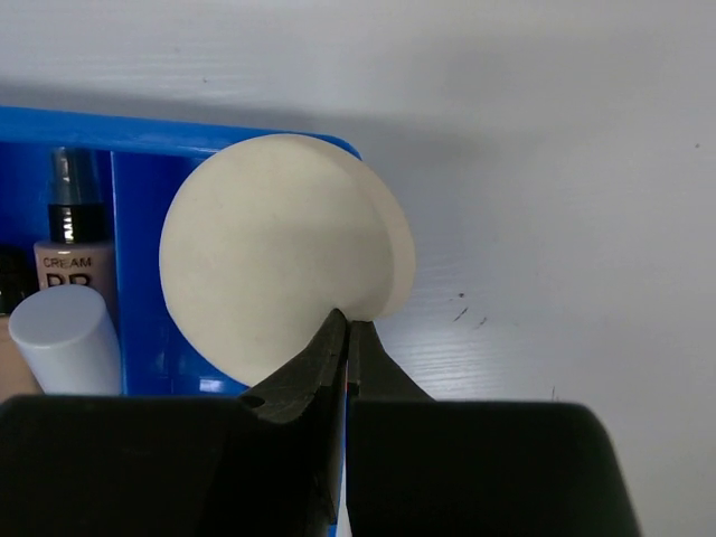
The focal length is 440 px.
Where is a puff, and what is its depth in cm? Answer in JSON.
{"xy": [281, 257], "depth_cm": 13.7}
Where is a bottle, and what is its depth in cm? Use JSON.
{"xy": [73, 263], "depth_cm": 19.1}
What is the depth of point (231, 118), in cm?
21.6
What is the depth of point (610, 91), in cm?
23.3
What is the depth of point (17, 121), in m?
0.13
